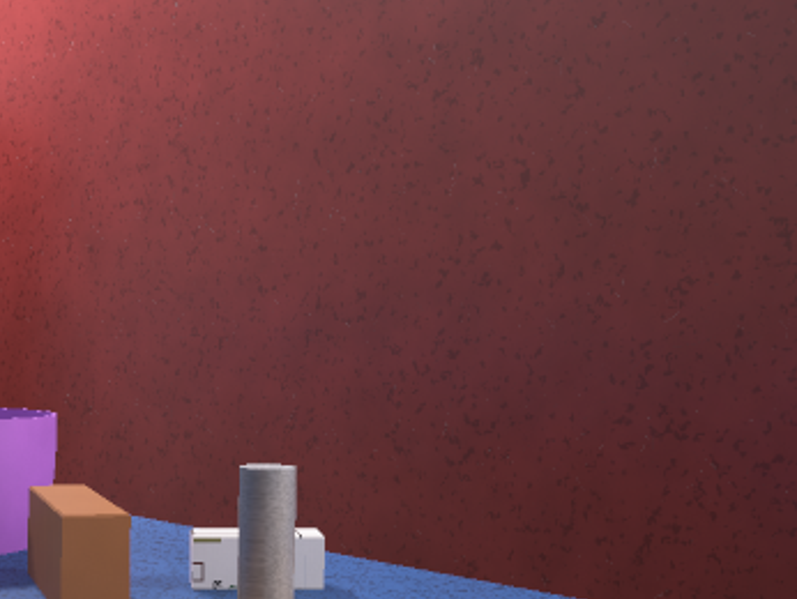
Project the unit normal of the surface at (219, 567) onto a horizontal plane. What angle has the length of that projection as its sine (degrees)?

90 deg.

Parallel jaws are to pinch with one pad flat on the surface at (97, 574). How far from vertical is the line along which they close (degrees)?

90 deg.

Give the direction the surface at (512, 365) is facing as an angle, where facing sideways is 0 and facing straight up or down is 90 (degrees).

0 deg.

